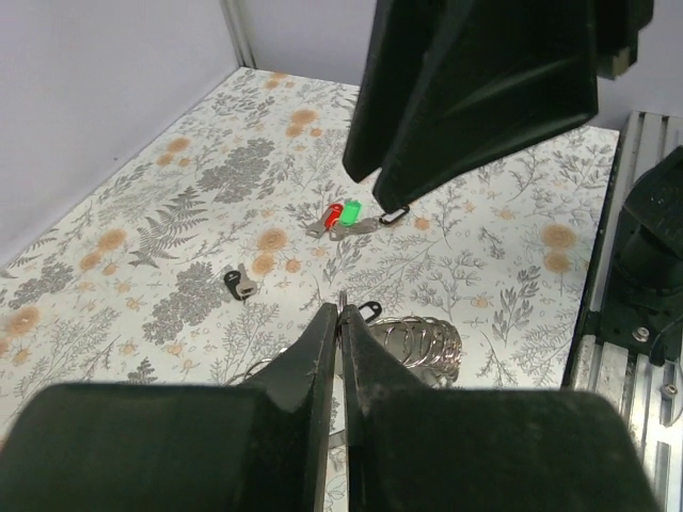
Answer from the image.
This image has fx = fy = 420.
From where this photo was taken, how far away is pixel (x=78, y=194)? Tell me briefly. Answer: Pixel (x=78, y=194) is at a depth of 656 mm.
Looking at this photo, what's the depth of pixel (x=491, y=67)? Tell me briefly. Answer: The camera is separated from pixel (x=491, y=67) by 131 mm.
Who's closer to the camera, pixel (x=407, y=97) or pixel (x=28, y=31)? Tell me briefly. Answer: Of pixel (x=407, y=97) and pixel (x=28, y=31), the lower depth value goes to pixel (x=407, y=97).
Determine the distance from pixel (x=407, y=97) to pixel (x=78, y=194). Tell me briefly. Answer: Taking depth into account, pixel (x=407, y=97) and pixel (x=78, y=194) are 667 mm apart.
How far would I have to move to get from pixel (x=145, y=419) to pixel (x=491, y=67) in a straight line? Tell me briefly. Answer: Straight-line distance, pixel (x=145, y=419) to pixel (x=491, y=67): 138 mm.
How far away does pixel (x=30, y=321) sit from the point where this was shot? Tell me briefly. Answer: The distance between the lens and pixel (x=30, y=321) is 513 mm.
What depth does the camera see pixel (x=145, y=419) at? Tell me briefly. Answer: In this image, the depth of pixel (x=145, y=419) is roughly 33 mm.
